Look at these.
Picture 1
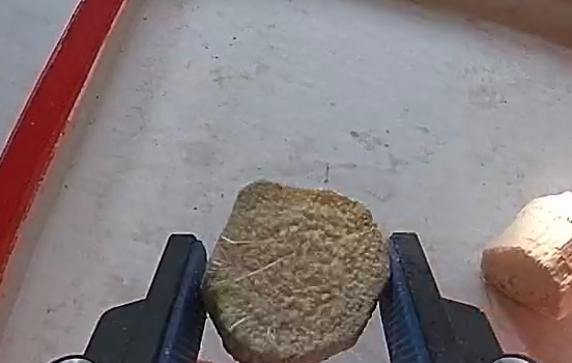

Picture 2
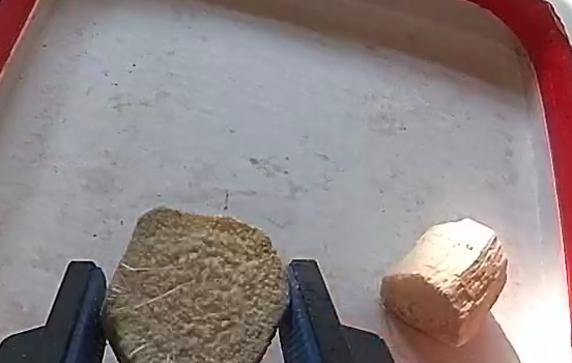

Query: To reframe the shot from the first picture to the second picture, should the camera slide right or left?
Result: right
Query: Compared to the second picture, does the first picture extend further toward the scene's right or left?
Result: left
